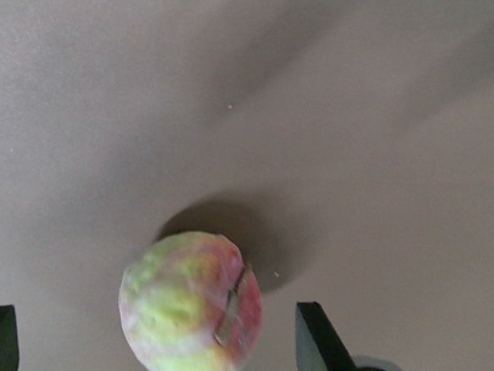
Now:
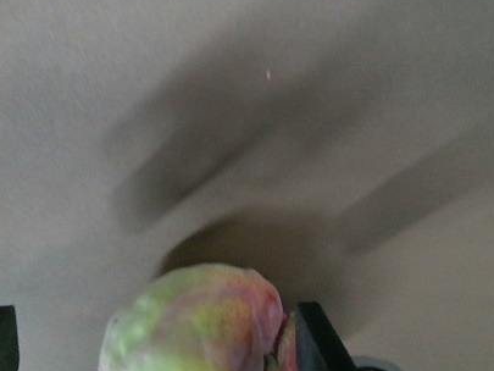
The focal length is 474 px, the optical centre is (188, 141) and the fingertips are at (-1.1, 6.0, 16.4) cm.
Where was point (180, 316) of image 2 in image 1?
[173, 264]
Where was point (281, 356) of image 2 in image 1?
[240, 291]
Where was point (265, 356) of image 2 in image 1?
[229, 290]
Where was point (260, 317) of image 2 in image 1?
[226, 266]
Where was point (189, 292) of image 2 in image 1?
[179, 249]
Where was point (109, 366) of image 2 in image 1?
[127, 299]
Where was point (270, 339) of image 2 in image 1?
[232, 280]
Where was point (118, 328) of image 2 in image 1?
[132, 274]
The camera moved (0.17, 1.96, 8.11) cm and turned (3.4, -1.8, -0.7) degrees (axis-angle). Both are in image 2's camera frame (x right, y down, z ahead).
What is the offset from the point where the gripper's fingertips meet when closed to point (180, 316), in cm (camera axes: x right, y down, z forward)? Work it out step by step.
In image 1: (173, 264)
Lens distortion: small, but the point shifts too little to triangulate reliably
Depth by eye ≈ 14.4 cm
Right of the camera = (x − centre x) × depth ÷ focal length = (180 − 188) × 14.4 ÷ 474 = -0.2 cm
Down from the camera = (y − centre y) × depth ÷ focal length = (316 − 141) × 14.4 ÷ 474 = 5.3 cm
Offset = (right, down, depth) − fingertips = (-0.2, 5.3, 14.4) − (-1.1, 6.0, 16.4) = (0.9, -0.7, -2.0) cm
Would closing now pinch that exact spot? yes
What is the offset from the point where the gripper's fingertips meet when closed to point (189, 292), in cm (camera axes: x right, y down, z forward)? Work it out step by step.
In image 1: (179, 249)
Lens distortion: small
Corrected for the turn = (179, 249) rotated by (-3.4, 1.8, 0.7) degrees = (192, 279)
Disparity in y = 279 − 292 = -13 px
Pixels from centre = 279 − 141 = 138 px
Depth = (focal length × move down − pixels from centre × move ahead) ÷ disparity = (474 × 1.96 − 138 × 8.11) ÷ (-13) = (929.04 − 1119.18) ÷ (-13) = -190.14 ÷ (-13) = 14.6 cm
Right of the camera = (x − centre x) × depth ÷ focal length = (189 − 188) × 14.6 ÷ 474 = 0.0 cm
Down from the camera = (y − centre y) × depth ÷ focal length = (292 − 141) × 14.6 ÷ 474 = 4.7 cm
Offset = (right, down, depth) − fingertips = (0.0, 4.7, 14.6) − (-1.1, 6.0, 16.4) = (1.1, -1.3, -1.8) cm
Would closing now pinch that exact spot? maybe
